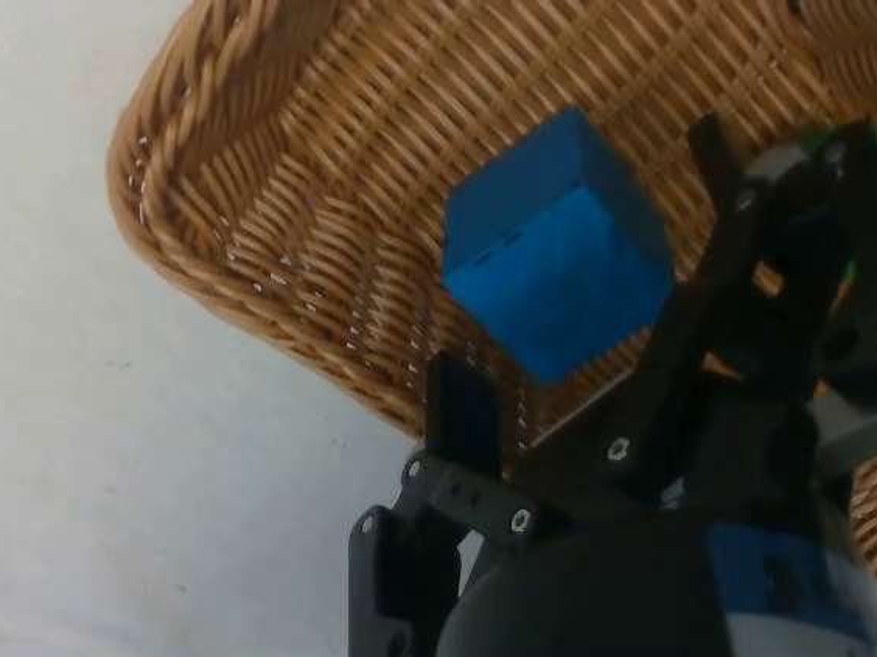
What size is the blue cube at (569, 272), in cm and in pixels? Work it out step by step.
Actual size ≈ 6.7 cm
Edge pixels: (491, 163), (620, 342)
Size in the image = √((620 - 491)² + (342 - 163)²) = 221 px
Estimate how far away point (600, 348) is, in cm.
27.8
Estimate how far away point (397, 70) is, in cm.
28.1
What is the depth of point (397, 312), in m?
0.305
